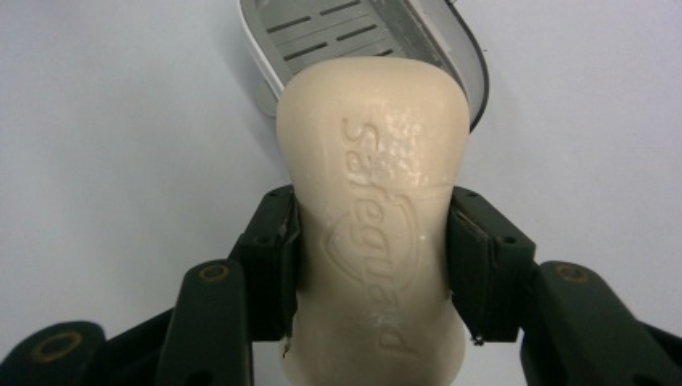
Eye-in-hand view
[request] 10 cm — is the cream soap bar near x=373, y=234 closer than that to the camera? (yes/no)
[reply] Yes
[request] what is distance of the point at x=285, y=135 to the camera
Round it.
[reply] Approx. 9 cm
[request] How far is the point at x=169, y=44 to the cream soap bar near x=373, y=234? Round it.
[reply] Approx. 19 cm
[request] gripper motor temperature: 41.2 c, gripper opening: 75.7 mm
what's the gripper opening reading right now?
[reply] the gripper opening reads 75.7 mm.
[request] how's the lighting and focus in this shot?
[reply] fairly even light, a little soft and grainy
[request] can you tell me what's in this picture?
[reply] a dark two-fingered gripper is holding a cream safeguard soap bar over a pale surface, with a grey slotted soap dish just behind it.
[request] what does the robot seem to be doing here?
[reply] it seems to be moving a bar of soap to or from a soap dish.
